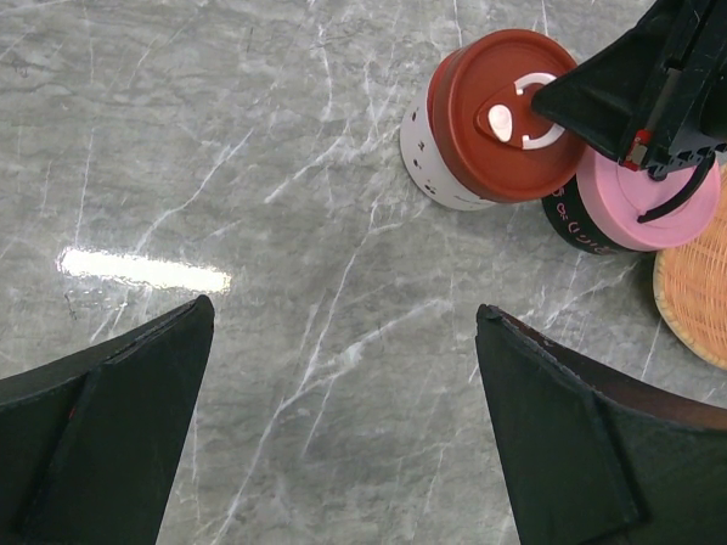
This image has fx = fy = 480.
The Euclidean distance from the gripper fingertips to the lunch box near (x=432, y=161) is 221 millimeters.
Right now, the pink lid near (x=643, y=206) is 322 millimeters from the gripper tips.
